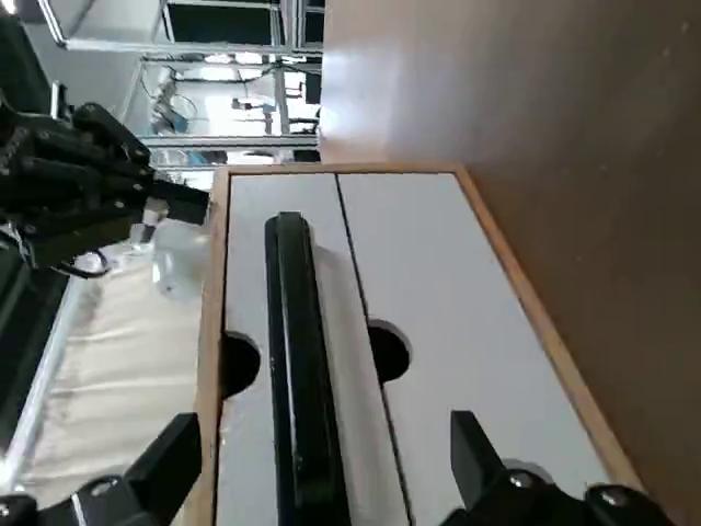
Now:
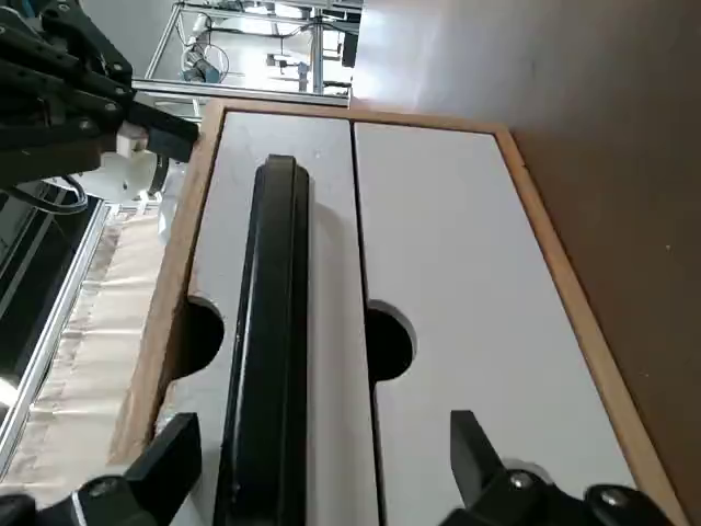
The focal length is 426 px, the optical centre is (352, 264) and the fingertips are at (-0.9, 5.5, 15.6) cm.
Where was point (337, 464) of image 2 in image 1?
[364, 450]
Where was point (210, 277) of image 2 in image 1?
[241, 315]
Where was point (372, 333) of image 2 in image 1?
[376, 346]
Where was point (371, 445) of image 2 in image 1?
[388, 435]
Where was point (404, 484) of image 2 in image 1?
[417, 461]
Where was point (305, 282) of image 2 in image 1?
[319, 310]
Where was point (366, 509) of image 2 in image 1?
[390, 487]
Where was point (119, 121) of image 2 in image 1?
[145, 197]
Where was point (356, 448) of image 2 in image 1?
[376, 439]
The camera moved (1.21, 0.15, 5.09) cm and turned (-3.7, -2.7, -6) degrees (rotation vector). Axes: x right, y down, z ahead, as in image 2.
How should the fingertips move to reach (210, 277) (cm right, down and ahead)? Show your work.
In image 1: (241, 315)
Lens distortion: small
Corrected for the turn = (241, 315) rotated by (3.7, 2.7, 6) degrees = (259, 276)
Parallax in x = 259 - 210 = 49 px
Pixels from centre = 259 - 352 = -93 px
Depth = (focal length * move right - pixels from centre * move ahead) / parallax = (426 * 1.21 - (-93) * 5.09) / 49 = (515.46 - (-473.37)) / 49 = 988.83 / 49 = 20.2 cm
Right of the camera = (x - centre x) * depth / focal length = (210 - 352) * 20.2 / 426 = -6.7 cm
Down from the camera = (y - centre y) * depth / focal length = (277 - 264) * 20.2 / 426 = 0.6 cm
From the fingertips = (right, down, depth) - fingertips = (-6.7, 0.6, 20.2) - (-0.9, 5.5, 15.6) = (-5.8, -4.9, 4.6) cm
Between the fingers? no
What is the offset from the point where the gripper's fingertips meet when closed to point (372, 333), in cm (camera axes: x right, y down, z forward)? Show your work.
In image 1: (376, 346)
Lens distortion: small
Corrected for the turn = (376, 346) rotated by (3.7, 2.7, 6) degrees = (389, 321)
Parallax in x = 389 - 372 = 17 px
Pixels from centre = 389 - 352 = 37 px
Depth = (focal length * move right - pixels from centre * move ahead) / parallax = (426 * 1.21 - 37 * 5.09) / 17 = (515.46 - 188.33) / 17 = 327.13 / 17 = 19.2 cm
Right of the camera = (x - centre x) * depth / focal length = (372 - 352) * 19.2 / 426 = 0.9 cm
Down from the camera = (y - centre y) * depth / focal length = (333 - 264) * 19.2 / 426 = 3.1 cm
From the fingertips = (right, down, depth) - fingertips = (0.9, 3.1, 19.2) - (-0.9, 5.5, 15.6) = (1.8, -2.4, 3.6) cm
Between the fingers? no
